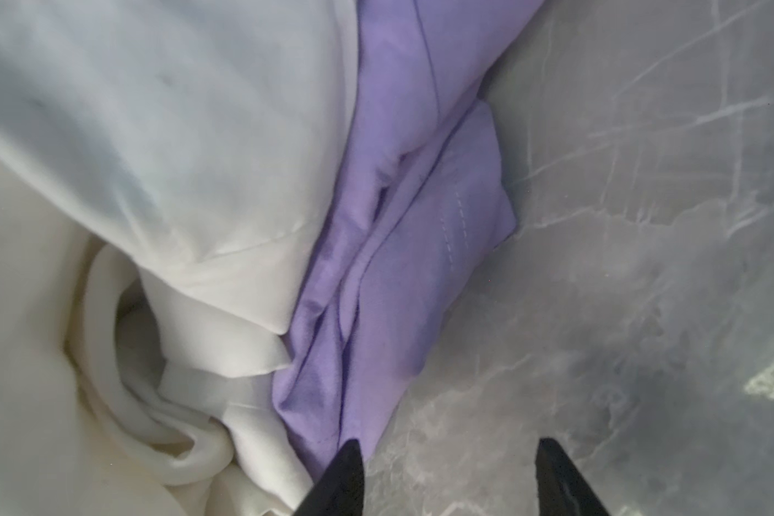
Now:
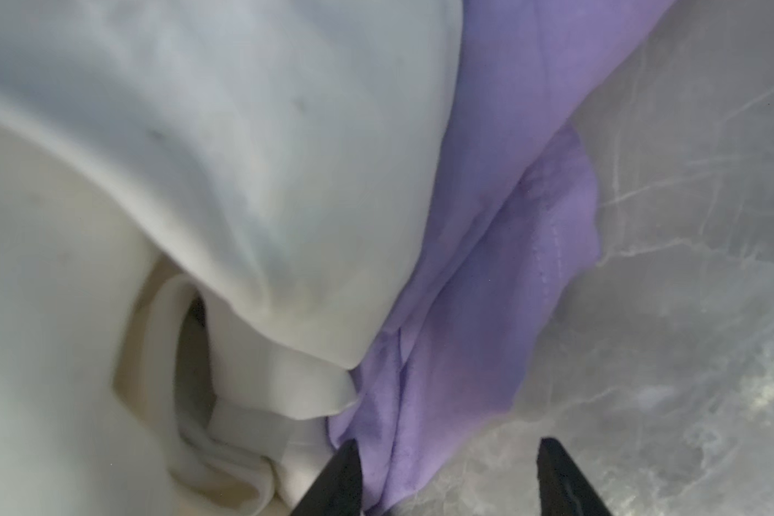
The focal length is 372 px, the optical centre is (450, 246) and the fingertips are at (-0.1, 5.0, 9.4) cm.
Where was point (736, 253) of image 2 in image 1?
[633, 218]
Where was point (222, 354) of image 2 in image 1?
[161, 318]
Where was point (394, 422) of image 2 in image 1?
[338, 393]
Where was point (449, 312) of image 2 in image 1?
[373, 284]
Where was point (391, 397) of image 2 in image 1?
[333, 368]
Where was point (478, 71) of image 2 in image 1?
[370, 57]
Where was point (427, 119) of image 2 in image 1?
[309, 98]
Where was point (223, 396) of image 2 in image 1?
[169, 358]
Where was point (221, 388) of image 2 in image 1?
[167, 351]
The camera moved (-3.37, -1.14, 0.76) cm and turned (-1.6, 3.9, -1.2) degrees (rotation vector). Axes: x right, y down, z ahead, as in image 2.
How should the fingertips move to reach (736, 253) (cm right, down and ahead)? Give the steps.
Match in image 1: (633, 218)
Lens distortion: small
Without the rotation = (633, 218) rotated by (1.6, -3.9, 1.2) degrees = (604, 212)
Disparity in x = 604 - 736 = -132 px
Pixels from centre = 604 - 450 = 154 px
Depth = (focal length * move right - pixels from centre * move ahead) / disparity = (372 * (-3.37) - 154 * 0.76) / (-132) = (-1253.64 - 117.04) / (-132) = -1370.68 / (-132) = 10.4 cm
Right of the camera = (x - centre x) * depth / focal length = (736 - 450) * 10.4 / 372 = 8.0 cm
Down from the camera = (y - centre y) * depth / focal length = (253 - 246) * 10.4 / 372 = 0.2 cm
Offset = (right, down, depth) - fingertips = (8.0, 0.2, 10.4) - (-0.1, 5.0, 9.4) = (8.1, -4.8, 1.0) cm
Between the fingers? no
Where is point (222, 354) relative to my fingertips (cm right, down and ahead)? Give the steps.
Match in image 1: (161, 318)
Lens distortion: small
Without the rotation = (161, 318) rotated by (1.6, -3.9, 1.2) degrees = (118, 304)
Disparity in x = 118 - 222 = -104 px
Pixels from centre = 118 - 450 = -332 px
Depth = (focal length * move right - pixels from centre * move ahead) / disparity = (372 * (-3.37) - (-332) * 0.76) / (-104) = (-1253.64 - (-252.32)) / (-104) = -1001.32 / (-104) = 9.6 cm
Right of the camera ≈ -5.9 cm
Down from the camera ≈ 2.6 cm
Offset = (right, down, depth) - fingertips = (-5.9, 2.6, 9.6) - (-0.1, 5.0, 9.4) = (-5.8, -2.4, 0.2) cm
Between the fingers? no
